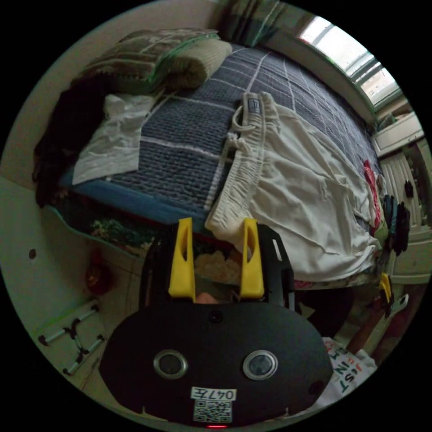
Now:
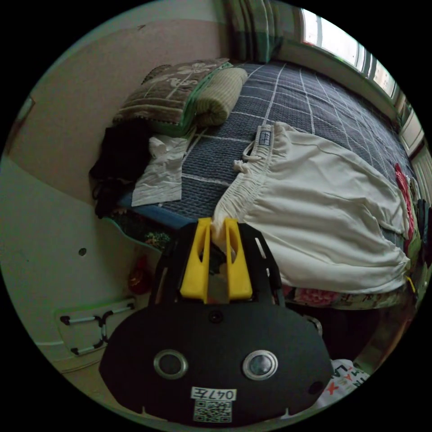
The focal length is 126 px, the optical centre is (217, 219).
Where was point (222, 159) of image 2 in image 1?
[196, 122]
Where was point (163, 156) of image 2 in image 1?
[119, 115]
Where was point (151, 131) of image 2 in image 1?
[111, 90]
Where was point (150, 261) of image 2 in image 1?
[106, 254]
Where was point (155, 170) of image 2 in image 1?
[107, 132]
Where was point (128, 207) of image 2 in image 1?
[69, 186]
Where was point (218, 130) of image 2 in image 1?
[192, 93]
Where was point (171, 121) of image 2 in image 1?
[138, 75]
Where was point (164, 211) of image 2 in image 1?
[114, 188]
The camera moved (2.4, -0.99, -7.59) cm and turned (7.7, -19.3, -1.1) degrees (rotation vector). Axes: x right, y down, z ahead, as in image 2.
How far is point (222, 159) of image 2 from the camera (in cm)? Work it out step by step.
Match in image 1: (196, 122)
Lens distortion: too large to triangulate
Depth by eye ≈ 32.5 cm
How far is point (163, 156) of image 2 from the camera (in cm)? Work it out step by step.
Match in image 1: (119, 115)
Lens distortion: too large to triangulate
Depth by eye ≈ 31.5 cm
